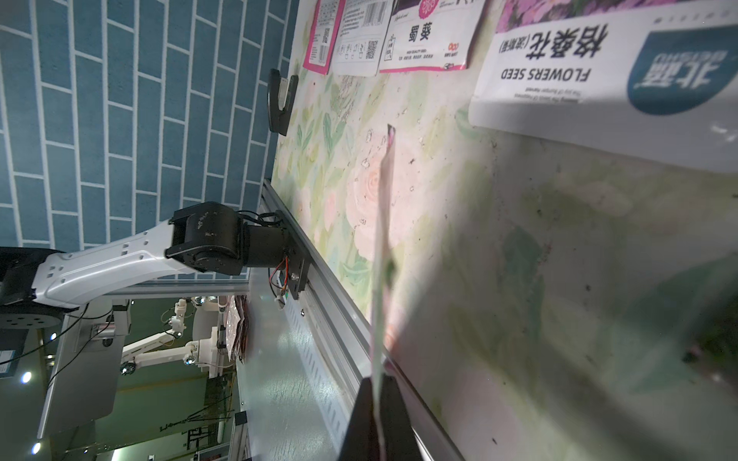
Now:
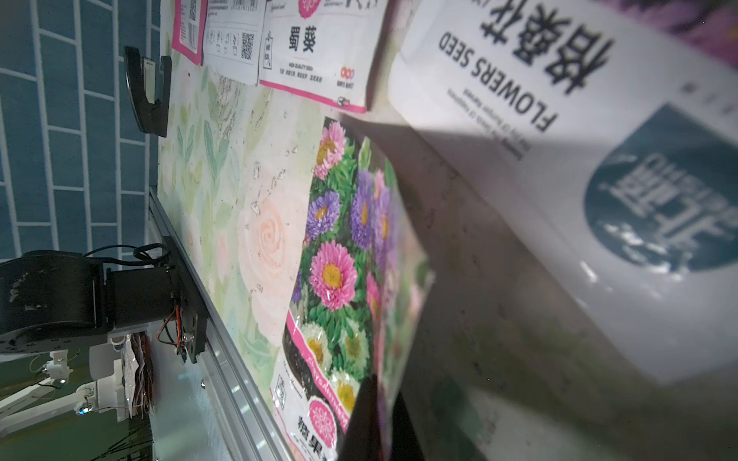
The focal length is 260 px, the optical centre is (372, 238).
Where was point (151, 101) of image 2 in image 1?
[280, 109]
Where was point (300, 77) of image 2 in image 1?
[415, 58]
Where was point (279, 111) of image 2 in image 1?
[393, 88]
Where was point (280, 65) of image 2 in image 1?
[399, 54]
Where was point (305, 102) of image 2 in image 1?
[417, 75]
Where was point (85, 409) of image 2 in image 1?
[190, 361]
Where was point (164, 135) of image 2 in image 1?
[285, 134]
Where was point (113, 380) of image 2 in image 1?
[210, 342]
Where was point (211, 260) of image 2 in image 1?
[319, 216]
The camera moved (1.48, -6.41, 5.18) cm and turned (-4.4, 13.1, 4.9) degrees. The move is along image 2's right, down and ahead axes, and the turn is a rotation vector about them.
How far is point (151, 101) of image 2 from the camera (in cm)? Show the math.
In image 1: (280, 109)
Lens distortion: small, but non-square pixels can throw off triangulation
Estimated depth ≈ 37.0 cm
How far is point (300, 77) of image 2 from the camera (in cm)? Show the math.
In image 1: (415, 58)
Lens distortion: small, but non-square pixels can throw off triangulation
Estimated depth ≈ 13.8 cm
